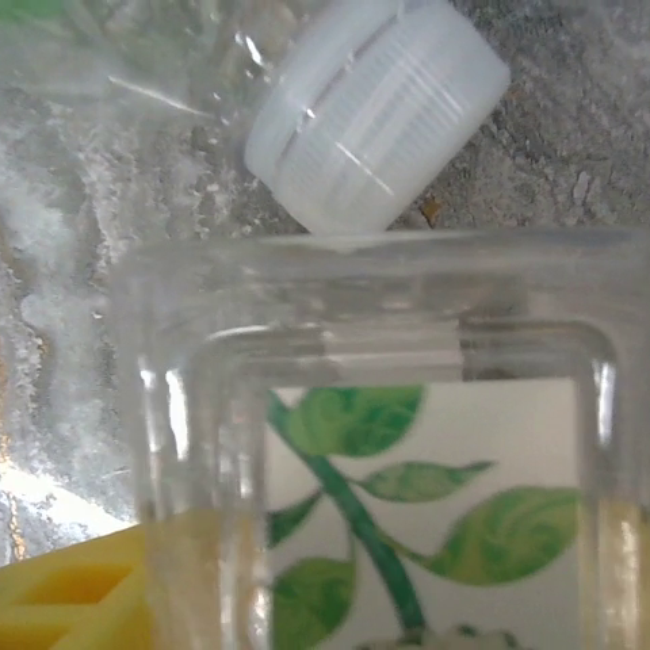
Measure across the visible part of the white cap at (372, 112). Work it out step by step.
Real size: about 1.9 cm
Edges: (296, 45), (440, 171)
Size in pixels = sqrt((440 - 296)^2 + (171 - 45)^2) = 191 px
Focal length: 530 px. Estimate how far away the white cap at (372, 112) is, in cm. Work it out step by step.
Distance from the camera = focal length * real size / size in pixels = 530 * 1.9 / 191 = 5.3 cm
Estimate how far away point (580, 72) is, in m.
0.096
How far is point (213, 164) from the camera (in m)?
0.096
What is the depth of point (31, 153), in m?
0.094
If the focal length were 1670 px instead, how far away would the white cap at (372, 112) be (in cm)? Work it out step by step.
Distance from the camera = focal length * real size / size in pixels = 1670 * 1.9 / 191 = 16.6 cm
